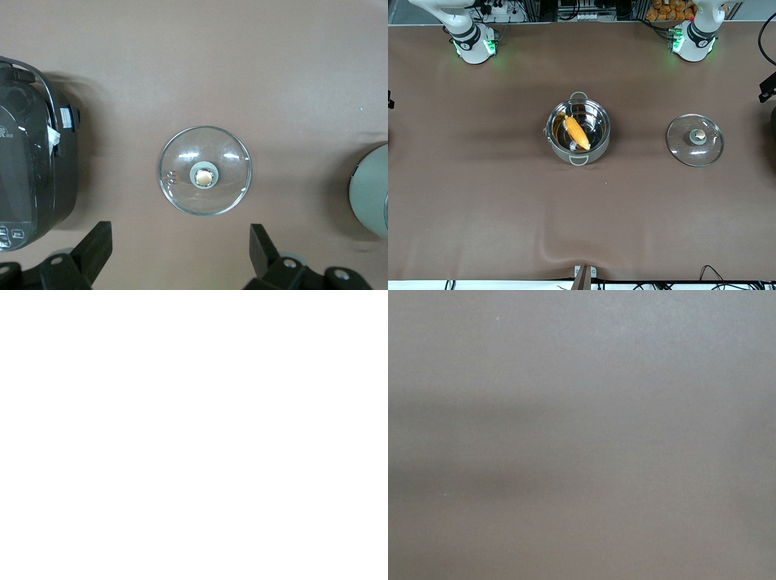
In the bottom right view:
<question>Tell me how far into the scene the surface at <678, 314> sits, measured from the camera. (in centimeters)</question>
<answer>Approximately 55.5 cm</answer>
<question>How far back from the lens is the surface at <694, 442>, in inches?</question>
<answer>Approximately 23.1 in</answer>
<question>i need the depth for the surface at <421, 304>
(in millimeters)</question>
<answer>Approximately 550 mm</answer>
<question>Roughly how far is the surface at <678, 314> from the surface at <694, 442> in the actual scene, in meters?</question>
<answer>Approximately 0.162 m</answer>
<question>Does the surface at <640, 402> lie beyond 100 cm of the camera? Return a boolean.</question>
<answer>False</answer>
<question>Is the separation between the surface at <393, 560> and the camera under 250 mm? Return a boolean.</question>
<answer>False</answer>
